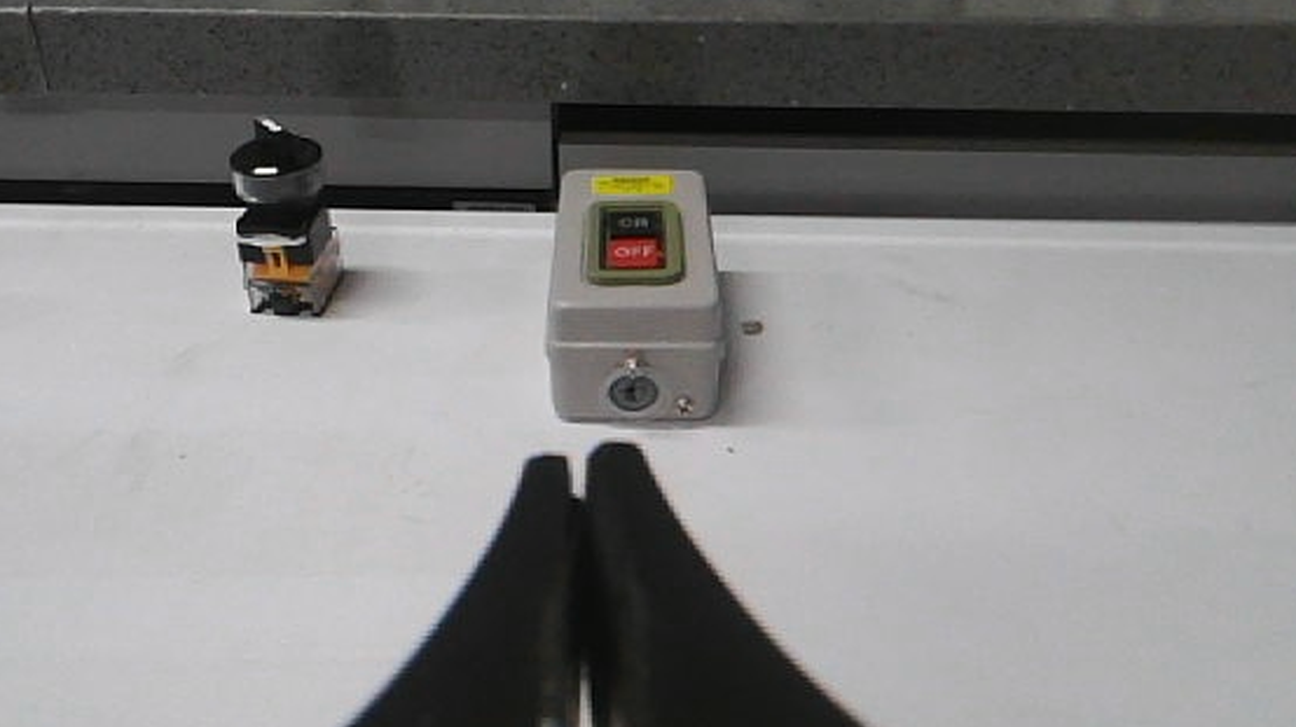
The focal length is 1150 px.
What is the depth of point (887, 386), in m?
0.411
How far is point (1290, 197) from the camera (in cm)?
51.0
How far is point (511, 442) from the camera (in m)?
0.388
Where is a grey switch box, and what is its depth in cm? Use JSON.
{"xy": [635, 342], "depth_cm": 37.6}
